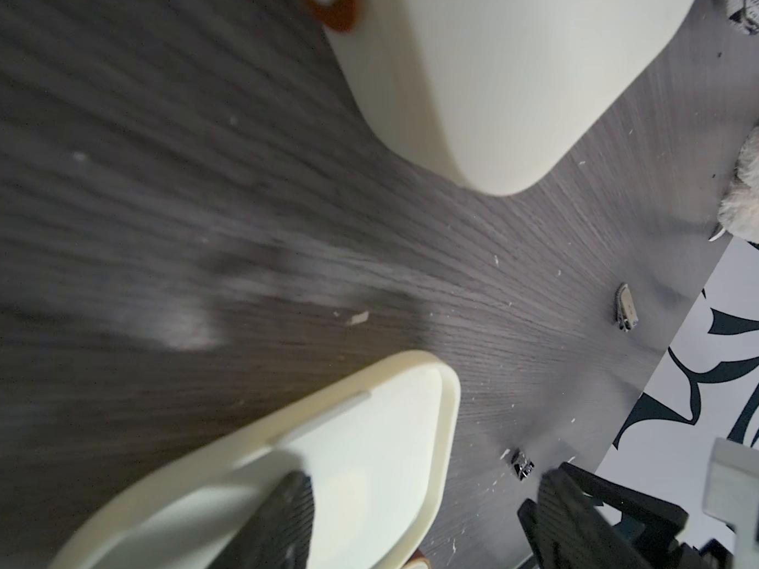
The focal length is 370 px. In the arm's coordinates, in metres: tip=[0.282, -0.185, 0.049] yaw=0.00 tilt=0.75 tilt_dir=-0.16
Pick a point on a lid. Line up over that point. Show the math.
Lid: pixel (366, 435)
Where the gripper would land: (361, 431)
Gap right in the image ≈ 0.002 m
Gap up in the image ≈ -0.003 m
Image right, in the arm's axes = (cos(yaw), sin(yaw)) = (cos(0.00), sin(0.00)) = (1.000, 0.000)
Image up, in the arm's axes = (-sin(yaw), cos(yaw)) = (0.000, 1.000)
Move = gap right * image right + gap up * image up = 0.002 * (1.000, 0.000) + (-0.003) * (0.000, 1.000) = (0.002, -0.003) m
Target = tip + move = (0.282, -0.185) + (0.002, -0.003) = (0.284, -0.188) m
Distance to move = sqrt(0.002^2 + (-0.003)^2) = 0.004 m
Lined up before the move (within 0.02 m)? 0.004 < 0.02, so yes
